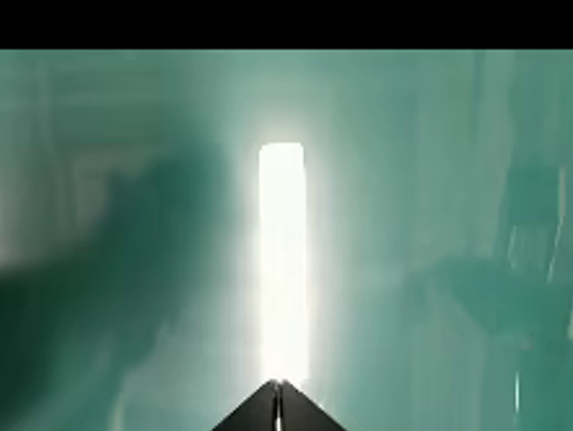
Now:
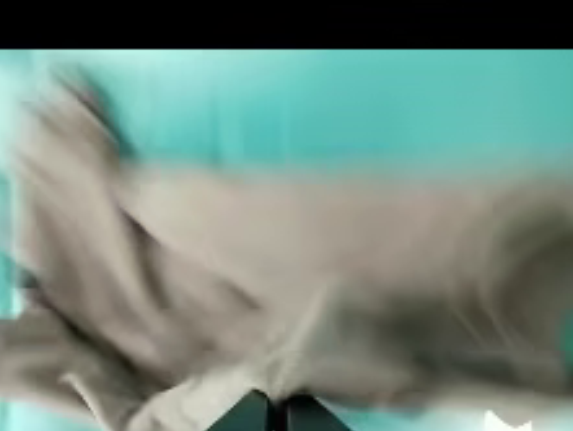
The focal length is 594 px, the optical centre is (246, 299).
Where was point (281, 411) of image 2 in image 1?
on the gripper
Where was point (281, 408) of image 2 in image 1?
on the gripper
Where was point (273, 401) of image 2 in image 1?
on the gripper
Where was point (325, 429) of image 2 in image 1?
on the gripper
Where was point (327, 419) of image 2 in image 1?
on the gripper
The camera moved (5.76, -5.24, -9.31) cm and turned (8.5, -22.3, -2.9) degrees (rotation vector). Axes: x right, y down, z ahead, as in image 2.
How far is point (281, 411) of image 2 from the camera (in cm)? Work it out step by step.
Same point in image 1: it moves with the camera, so can't triangulate
Estimated depth ≈ 17.9 cm
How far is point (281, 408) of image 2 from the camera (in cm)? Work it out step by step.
Same point in image 1: it moves with the camera, so can't triangulate
Estimated depth ≈ 17.9 cm
